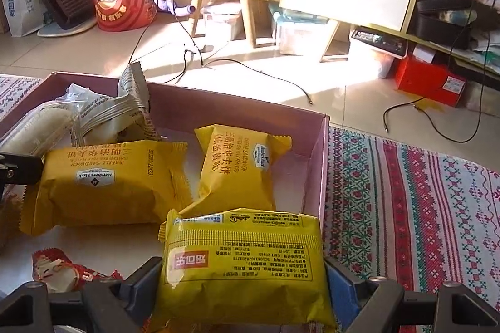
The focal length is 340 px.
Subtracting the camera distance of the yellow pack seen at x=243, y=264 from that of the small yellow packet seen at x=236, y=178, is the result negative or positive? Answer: positive
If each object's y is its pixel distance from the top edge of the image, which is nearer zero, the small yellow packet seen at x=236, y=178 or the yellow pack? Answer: the small yellow packet
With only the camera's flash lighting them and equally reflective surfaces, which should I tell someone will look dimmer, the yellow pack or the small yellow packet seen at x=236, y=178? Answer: the small yellow packet
